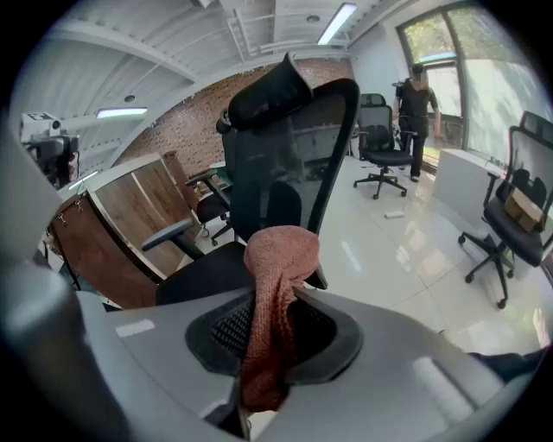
**Question:** Compare the depth of the point at <253, 138> and the point at <298, 206>; which is closer to the camera?
**Answer:** point at <298, 206>

**Question:** How far does the camera sit from the point at <346, 213>? Use inches. Digits only.
**Answer:** 48.1

**Question:** Need depth of the point at <222, 272> from the camera. Use inches. Digits only.
**Answer:** 18.3

